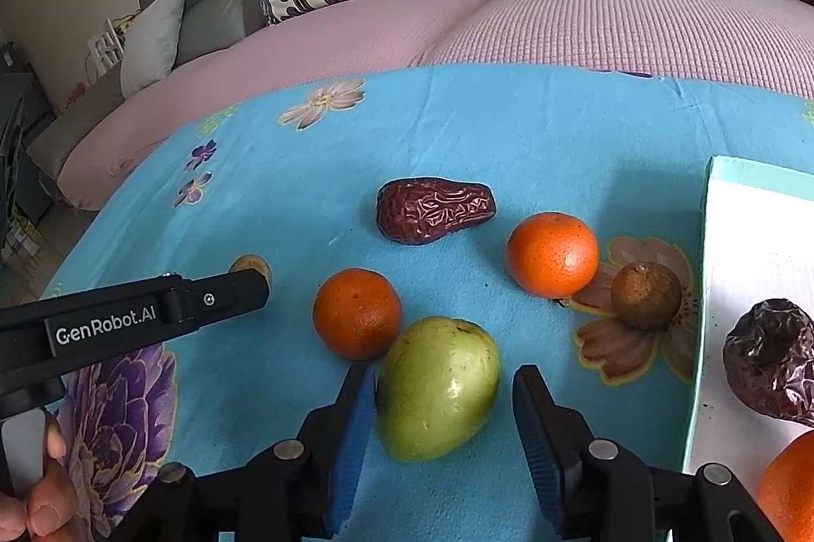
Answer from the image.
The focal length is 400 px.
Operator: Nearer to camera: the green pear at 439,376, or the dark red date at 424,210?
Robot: green pear
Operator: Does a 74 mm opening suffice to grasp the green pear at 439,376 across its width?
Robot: yes
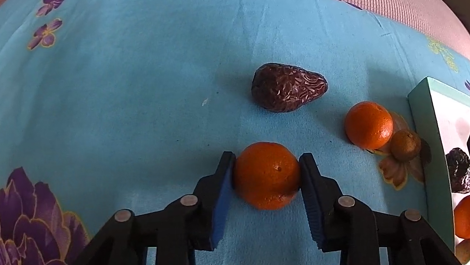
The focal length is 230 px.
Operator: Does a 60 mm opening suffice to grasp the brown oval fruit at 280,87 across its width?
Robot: yes
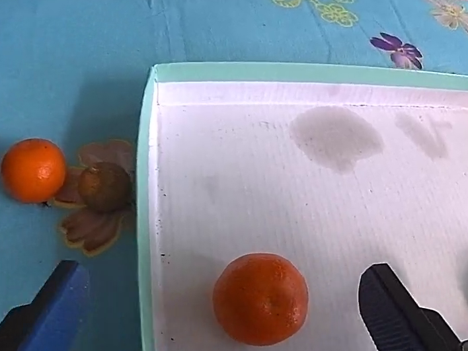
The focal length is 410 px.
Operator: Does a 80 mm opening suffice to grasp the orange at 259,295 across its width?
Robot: yes
